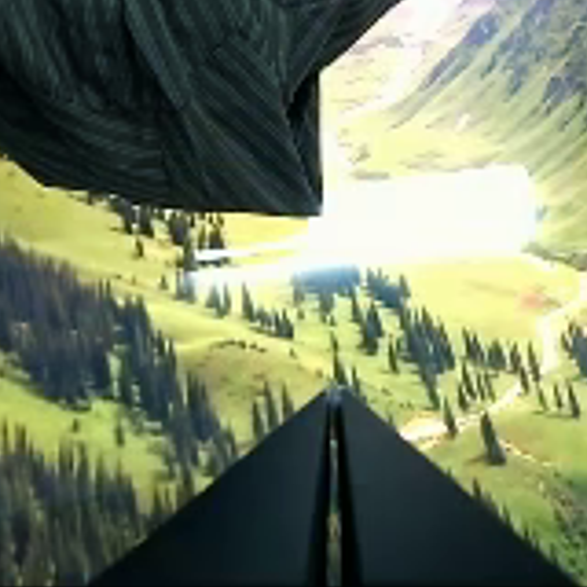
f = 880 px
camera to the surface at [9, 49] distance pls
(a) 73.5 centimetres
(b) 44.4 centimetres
b

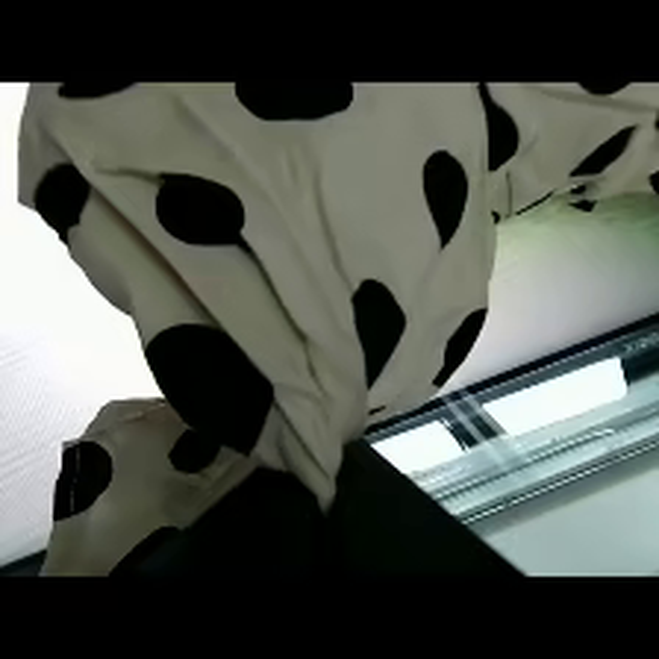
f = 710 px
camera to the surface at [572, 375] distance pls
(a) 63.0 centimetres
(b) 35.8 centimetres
b

